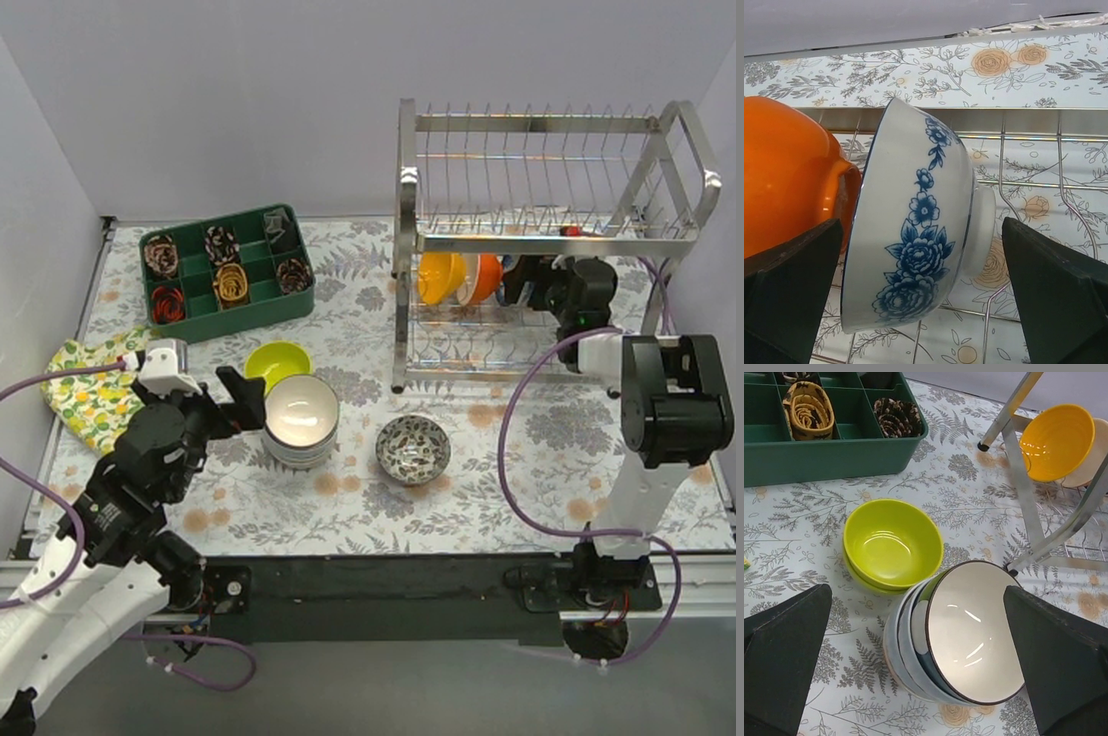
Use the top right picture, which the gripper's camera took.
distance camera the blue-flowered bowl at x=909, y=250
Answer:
About 10.5 centimetres
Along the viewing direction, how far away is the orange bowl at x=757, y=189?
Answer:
About 12.9 centimetres
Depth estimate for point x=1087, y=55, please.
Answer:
About 28.5 centimetres
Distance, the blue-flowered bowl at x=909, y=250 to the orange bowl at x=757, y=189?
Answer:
About 7.5 centimetres
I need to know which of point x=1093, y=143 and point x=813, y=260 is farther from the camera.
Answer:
Point x=1093, y=143
